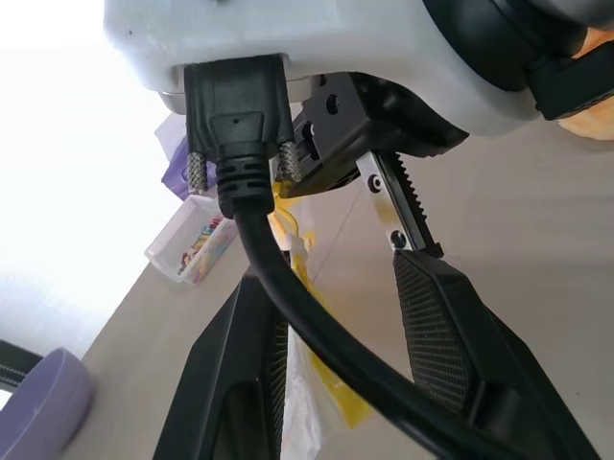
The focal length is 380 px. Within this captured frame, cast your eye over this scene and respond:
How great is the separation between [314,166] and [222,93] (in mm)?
72

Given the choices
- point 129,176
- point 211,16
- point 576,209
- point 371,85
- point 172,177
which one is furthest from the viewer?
point 129,176

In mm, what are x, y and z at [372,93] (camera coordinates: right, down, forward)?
(19, -40, 109)

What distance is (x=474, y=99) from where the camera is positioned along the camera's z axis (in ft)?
0.28

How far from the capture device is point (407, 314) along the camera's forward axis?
97 millimetres

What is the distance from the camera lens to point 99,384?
1.561 feet

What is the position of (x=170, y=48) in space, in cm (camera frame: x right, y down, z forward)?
(-2.3, -3.2, 6.4)

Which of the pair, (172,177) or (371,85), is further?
(172,177)

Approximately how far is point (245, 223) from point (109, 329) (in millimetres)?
605

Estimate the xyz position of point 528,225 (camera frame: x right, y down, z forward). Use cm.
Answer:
(12.2, -0.4, 20.6)

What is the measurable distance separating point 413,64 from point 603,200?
168 mm

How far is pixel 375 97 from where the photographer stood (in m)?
0.11

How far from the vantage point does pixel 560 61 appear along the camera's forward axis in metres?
0.09

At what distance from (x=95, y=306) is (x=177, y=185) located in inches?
13.79

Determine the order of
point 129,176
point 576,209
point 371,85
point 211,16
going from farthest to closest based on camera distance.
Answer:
point 129,176
point 576,209
point 371,85
point 211,16

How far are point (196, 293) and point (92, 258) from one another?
46.1 cm

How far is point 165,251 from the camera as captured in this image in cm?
51.9

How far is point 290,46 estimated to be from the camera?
0.07 meters

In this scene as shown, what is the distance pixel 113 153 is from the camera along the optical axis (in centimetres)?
78.0

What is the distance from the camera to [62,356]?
0.48 m

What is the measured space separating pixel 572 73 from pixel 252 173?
75mm

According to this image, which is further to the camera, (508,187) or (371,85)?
(508,187)

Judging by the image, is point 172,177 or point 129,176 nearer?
point 172,177
